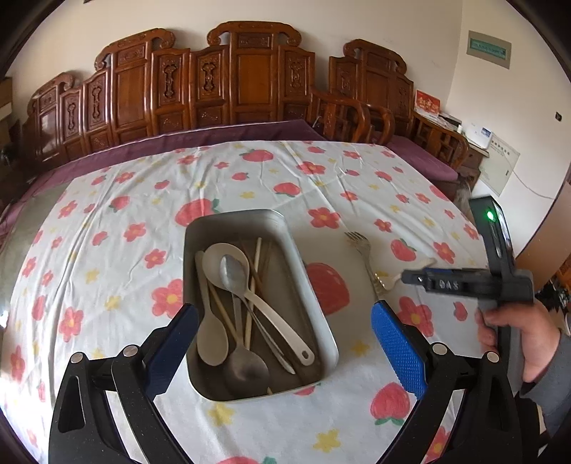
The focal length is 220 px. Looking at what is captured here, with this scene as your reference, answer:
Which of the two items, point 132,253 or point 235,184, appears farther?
point 235,184

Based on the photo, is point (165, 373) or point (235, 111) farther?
point (235, 111)

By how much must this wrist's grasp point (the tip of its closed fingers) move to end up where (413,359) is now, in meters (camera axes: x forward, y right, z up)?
(-0.064, 0.050, -0.011)

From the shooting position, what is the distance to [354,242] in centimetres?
32.7

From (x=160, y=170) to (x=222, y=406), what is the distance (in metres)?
0.490

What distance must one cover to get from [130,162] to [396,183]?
0.721 meters

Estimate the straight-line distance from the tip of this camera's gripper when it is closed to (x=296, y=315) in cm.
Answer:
11.7

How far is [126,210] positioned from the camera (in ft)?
1.102

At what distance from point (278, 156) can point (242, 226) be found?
303mm

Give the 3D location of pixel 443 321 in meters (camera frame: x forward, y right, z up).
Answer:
(0.235, 0.223, -0.111)

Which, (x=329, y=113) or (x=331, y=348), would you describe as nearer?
(x=331, y=348)

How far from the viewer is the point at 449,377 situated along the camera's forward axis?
4.8cm

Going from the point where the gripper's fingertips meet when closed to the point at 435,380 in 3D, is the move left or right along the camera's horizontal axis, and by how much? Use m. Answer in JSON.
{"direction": "right", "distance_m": 0.050}

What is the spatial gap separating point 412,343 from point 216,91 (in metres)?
1.273

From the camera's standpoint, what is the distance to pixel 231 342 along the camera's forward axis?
0.203 m

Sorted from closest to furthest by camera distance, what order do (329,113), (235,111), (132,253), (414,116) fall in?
(132,253) → (329,113) → (235,111) → (414,116)

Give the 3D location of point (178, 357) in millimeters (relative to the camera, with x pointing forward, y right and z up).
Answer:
(83, -49, -53)

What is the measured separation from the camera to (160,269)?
0.850ft

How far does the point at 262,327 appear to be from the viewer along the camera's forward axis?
219mm

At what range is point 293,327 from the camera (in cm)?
22.7

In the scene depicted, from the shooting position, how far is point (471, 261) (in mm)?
323

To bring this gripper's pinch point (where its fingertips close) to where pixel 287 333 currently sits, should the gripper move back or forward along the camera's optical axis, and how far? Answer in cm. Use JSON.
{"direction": "forward", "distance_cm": 6.9}

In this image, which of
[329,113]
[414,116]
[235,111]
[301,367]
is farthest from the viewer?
[414,116]

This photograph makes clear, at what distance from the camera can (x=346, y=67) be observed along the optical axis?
0.995 m

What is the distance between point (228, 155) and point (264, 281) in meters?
0.373

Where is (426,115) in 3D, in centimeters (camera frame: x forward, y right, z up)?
(123.4, 110.6, 100.0)

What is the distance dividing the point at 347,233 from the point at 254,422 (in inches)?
11.37
